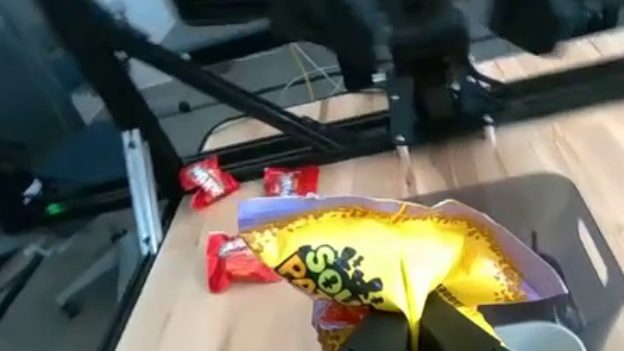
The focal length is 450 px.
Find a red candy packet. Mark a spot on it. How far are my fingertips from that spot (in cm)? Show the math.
Where the fingertips would meet: at (412, 306), depth ≈ 10.9 cm
Red candy packet: at (203, 178), depth ≈ 57.4 cm
Ahead = object depth − fingertip depth = 57.4 − 10.9 = 46.5 cm
Right of the fingertips ≈ -22.2 cm
Down from the fingertips ≈ -8.3 cm
Straight-line distance = √(ahead² + right² + down²) = √(46.5² + (-22.2)² + (-8.3)²) = 52.2 cm
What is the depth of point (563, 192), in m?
0.349
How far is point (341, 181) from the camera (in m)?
0.556
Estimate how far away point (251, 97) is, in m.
0.535
